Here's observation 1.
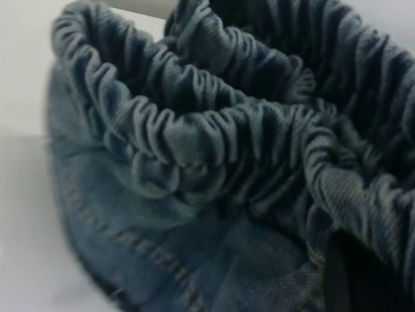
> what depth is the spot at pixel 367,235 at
The spot at pixel 367,235 sits 0.111 metres from the camera.
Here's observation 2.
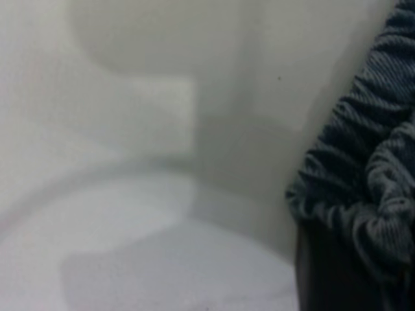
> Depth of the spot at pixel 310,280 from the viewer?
The spot at pixel 310,280 has a depth from the camera of 0.094 metres.
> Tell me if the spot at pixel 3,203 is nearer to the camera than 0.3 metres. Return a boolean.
True
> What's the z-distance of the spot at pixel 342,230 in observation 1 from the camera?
Seen from the camera, the spot at pixel 342,230 in observation 1 lies at a depth of 0.124 metres.
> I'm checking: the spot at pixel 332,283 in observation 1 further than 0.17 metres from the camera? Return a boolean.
False
